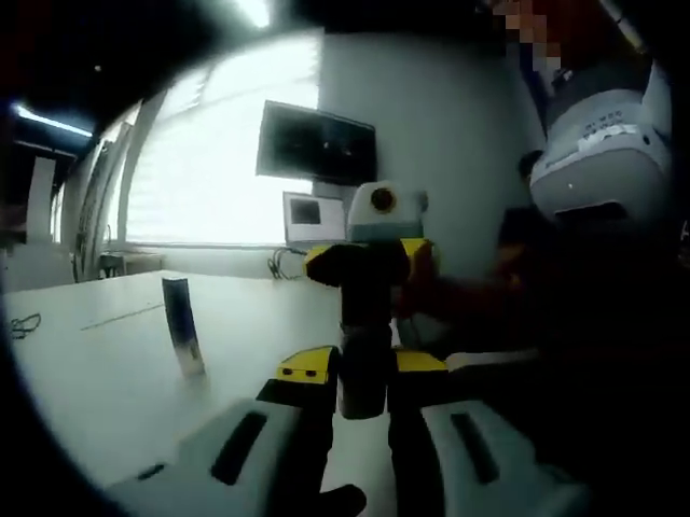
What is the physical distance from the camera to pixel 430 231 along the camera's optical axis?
115.9 centimetres

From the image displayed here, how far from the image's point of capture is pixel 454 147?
1115 millimetres

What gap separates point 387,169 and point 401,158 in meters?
0.101

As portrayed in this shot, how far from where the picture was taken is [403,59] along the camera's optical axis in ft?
3.689

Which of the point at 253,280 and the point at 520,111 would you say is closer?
the point at 253,280

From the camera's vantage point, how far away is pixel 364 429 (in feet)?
0.510

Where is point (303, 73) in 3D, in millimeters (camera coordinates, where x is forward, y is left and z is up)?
(1214, 347, 1216)

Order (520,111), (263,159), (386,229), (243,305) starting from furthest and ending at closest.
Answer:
(520,111) > (263,159) > (243,305) > (386,229)

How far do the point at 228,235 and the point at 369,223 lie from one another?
1.326m

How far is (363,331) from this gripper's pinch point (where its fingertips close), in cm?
2.4

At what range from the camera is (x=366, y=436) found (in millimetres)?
145

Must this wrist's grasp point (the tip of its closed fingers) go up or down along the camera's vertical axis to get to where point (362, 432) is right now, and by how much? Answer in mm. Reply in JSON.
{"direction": "down", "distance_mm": 109}

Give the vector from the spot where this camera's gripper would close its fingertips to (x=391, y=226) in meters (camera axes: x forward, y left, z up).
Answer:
(0.100, -0.041, 0.072)

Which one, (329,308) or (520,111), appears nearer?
(329,308)

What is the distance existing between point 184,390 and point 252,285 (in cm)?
63.1

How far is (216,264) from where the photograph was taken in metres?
1.291

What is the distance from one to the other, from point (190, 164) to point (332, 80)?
1172 mm

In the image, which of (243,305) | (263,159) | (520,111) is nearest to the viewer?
(243,305)

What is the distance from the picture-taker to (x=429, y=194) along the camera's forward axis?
1147mm

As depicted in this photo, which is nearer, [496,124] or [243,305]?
[243,305]

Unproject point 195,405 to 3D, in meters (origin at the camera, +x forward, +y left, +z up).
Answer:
(0.146, 0.159, -0.158)

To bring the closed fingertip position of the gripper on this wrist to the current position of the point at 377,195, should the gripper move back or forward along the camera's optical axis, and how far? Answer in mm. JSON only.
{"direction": "forward", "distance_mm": 105}

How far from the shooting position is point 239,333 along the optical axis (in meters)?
0.350

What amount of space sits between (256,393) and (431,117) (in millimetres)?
1425

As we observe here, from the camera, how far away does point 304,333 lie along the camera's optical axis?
381 mm

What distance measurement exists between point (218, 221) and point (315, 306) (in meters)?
1.111

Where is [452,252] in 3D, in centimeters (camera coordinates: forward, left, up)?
(114.9, -53.1, -2.0)
